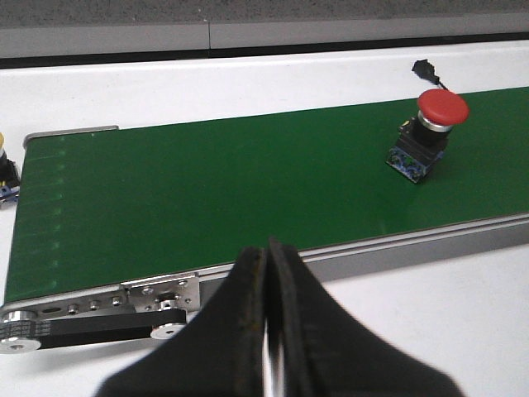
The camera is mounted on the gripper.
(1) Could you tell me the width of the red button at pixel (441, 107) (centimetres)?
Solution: I'd say 3.6 centimetres.
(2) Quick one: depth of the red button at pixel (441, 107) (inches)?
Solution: Looks like 11.9 inches.
